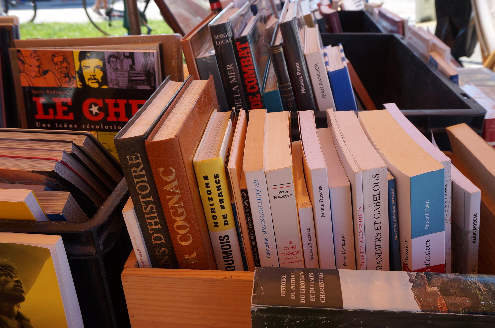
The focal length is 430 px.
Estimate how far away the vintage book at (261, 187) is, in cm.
58.6
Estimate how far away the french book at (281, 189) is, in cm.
58.0
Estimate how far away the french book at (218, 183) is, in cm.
57.9
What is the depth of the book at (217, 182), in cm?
57.9
